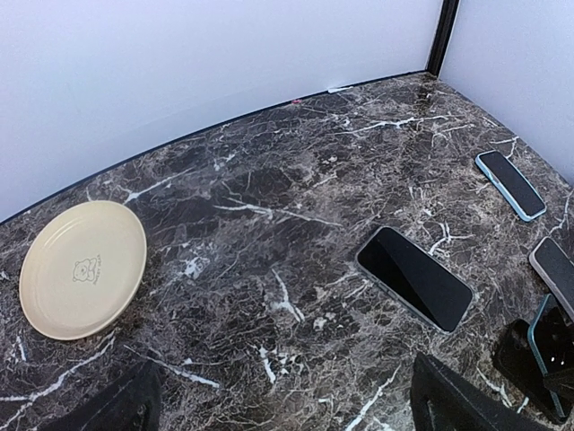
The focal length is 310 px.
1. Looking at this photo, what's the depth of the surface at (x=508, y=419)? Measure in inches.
The surface at (x=508, y=419) sits about 1.8 inches away.
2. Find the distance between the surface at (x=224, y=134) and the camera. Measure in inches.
Its depth is about 20.0 inches.
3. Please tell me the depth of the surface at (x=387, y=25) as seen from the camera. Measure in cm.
I'd say 56.7 centimetres.
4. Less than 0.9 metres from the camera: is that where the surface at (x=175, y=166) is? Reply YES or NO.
YES
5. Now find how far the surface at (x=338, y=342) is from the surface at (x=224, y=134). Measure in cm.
I get 37.6 centimetres.
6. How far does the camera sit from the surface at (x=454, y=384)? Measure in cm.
Maybe 6.7 centimetres.
